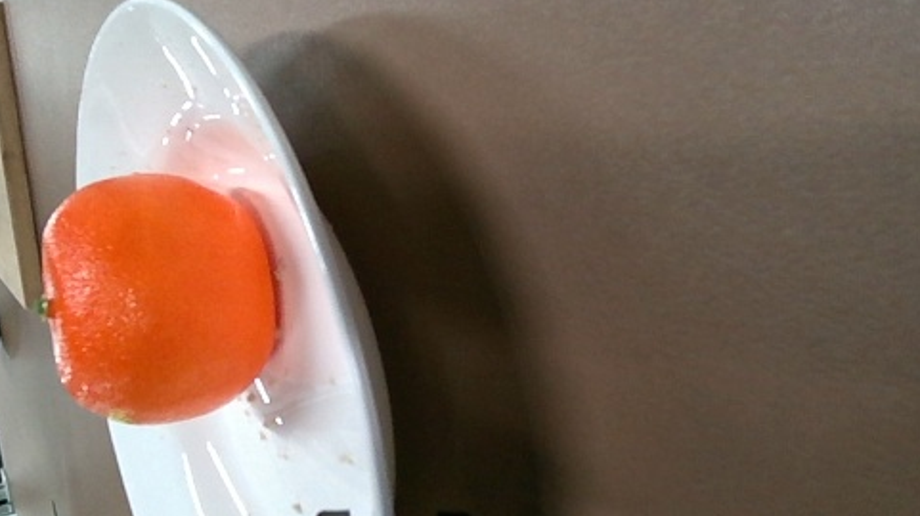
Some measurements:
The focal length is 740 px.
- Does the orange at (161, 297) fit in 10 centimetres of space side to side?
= Yes.
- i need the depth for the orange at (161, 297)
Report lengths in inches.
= 7.5
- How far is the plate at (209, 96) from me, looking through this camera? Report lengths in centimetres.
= 21.1
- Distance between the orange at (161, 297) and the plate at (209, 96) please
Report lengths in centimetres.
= 6.1
